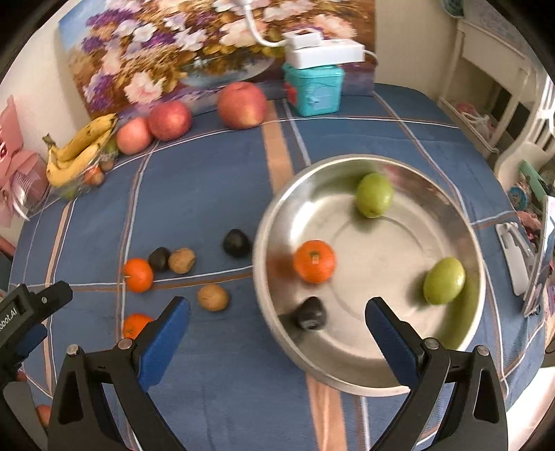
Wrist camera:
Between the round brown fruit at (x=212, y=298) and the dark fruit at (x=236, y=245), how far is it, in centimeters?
Roughly 5.3 cm.
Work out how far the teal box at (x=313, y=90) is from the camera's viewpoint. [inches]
Maybe 10.0 in.
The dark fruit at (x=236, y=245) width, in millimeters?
It's about 27 mm across.
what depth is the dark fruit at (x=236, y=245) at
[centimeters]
About 19.4 cm from the camera.
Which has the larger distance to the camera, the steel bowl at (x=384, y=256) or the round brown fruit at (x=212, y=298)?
Looks like the steel bowl.
